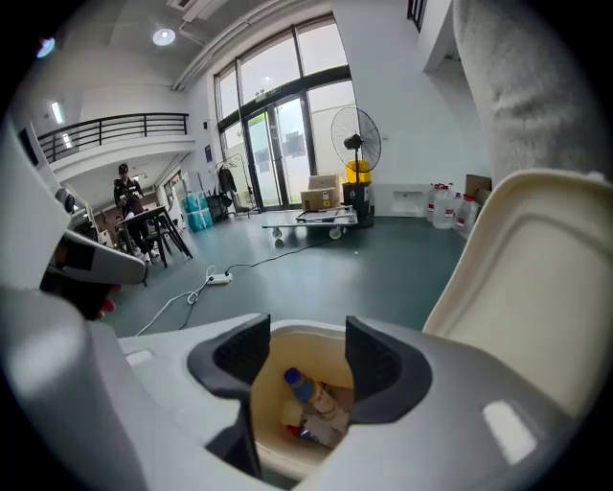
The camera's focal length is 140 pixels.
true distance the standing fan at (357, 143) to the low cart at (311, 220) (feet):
3.6
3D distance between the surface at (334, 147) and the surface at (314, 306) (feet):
9.0
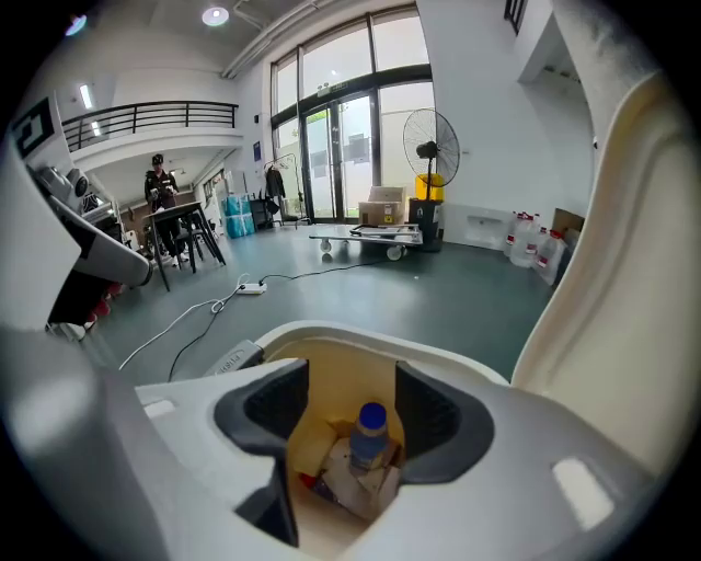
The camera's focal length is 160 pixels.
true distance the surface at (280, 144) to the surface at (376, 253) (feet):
12.6
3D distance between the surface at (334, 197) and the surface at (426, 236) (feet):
6.6
